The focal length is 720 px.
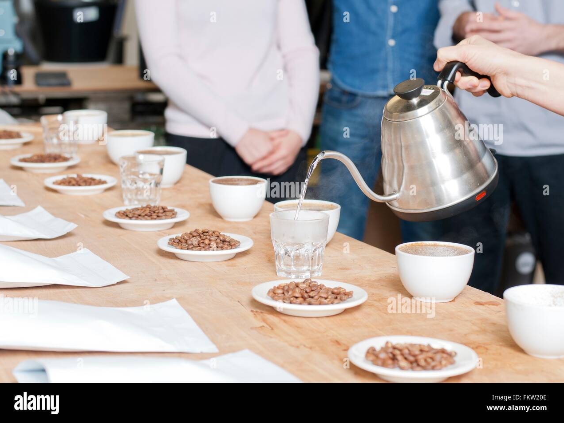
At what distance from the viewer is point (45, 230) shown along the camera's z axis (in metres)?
1.37

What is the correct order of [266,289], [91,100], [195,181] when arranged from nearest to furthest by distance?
1. [266,289]
2. [195,181]
3. [91,100]

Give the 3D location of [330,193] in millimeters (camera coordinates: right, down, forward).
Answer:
(184, -67, 2721)

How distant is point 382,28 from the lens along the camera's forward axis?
7.95 ft

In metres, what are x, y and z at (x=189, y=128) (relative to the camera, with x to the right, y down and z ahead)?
(-0.29, -0.26, 2.22)

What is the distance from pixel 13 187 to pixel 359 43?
129cm

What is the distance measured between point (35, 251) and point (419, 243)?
667mm

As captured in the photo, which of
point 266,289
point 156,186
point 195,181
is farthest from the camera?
point 195,181

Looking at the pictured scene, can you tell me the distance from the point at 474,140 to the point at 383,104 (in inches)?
51.9

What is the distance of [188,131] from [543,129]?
41.7 inches

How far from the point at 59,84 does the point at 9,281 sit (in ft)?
9.23

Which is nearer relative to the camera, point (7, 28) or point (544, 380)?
point (544, 380)

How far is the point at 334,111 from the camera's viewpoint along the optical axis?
258cm

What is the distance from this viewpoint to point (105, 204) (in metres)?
1.64

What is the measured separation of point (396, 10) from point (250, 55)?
0.55m

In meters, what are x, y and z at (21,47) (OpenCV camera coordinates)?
(-1.51, -0.95, 4.15)

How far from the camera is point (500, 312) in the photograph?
3.31ft

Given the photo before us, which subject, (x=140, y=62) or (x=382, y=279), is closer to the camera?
(x=382, y=279)

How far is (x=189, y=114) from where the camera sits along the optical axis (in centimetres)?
219

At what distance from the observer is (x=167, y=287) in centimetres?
109

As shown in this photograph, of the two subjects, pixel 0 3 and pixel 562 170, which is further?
pixel 0 3

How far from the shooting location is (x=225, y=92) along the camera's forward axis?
7.28 ft

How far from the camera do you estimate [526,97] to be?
128 centimetres
